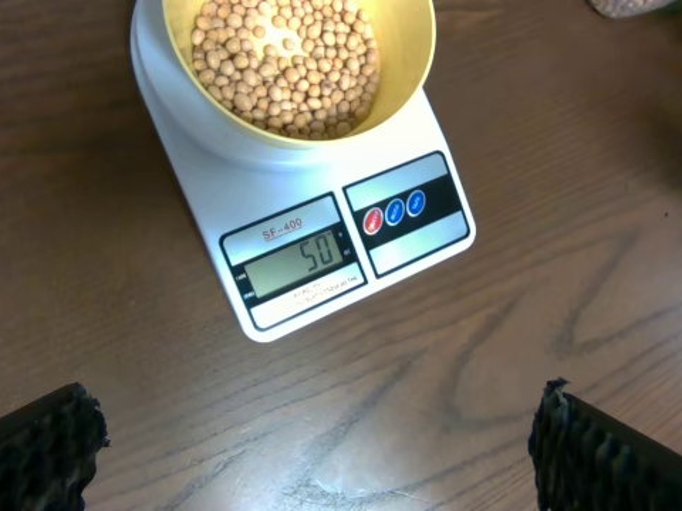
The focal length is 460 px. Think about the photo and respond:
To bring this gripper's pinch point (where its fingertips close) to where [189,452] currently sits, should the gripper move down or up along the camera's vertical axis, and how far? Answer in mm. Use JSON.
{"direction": "down", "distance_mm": 71}

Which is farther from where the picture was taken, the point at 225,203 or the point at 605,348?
the point at 605,348

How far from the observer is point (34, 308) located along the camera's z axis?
22.7cm

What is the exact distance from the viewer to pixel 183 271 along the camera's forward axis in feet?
0.82

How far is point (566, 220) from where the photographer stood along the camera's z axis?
322mm

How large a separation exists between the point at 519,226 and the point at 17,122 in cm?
30.3

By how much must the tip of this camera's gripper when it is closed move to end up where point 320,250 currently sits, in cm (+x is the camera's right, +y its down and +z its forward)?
(-0.6, -3.6, 15.7)

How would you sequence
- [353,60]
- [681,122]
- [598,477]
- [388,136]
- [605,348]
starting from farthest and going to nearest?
[681,122] > [605,348] > [388,136] > [353,60] > [598,477]

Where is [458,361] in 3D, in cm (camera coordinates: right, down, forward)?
(7.2, 6.6, 28.9)

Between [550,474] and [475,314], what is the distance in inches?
8.04

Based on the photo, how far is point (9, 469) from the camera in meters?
0.07

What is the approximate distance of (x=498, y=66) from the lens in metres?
0.32

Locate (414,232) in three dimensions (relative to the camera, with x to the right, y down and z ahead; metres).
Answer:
(0.042, -0.014, 0.270)

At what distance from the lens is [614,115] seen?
13.52 inches

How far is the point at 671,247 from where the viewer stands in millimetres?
344

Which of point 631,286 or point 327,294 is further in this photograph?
point 631,286

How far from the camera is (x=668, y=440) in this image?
12.83 inches

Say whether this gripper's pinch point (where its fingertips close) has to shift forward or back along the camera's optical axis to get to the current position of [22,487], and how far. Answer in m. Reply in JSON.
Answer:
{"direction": "back", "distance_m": 0.021}

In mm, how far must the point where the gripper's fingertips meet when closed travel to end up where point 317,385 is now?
173

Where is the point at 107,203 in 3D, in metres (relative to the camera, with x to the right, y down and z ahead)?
(-0.126, -0.028, 0.242)

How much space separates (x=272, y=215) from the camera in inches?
9.61

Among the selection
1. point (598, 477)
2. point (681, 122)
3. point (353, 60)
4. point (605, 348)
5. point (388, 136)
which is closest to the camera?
point (598, 477)

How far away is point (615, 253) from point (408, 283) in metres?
0.16

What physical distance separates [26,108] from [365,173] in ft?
0.61

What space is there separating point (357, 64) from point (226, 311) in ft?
0.49

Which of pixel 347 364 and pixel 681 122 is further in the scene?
pixel 681 122

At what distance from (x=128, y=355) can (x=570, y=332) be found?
27.5 cm
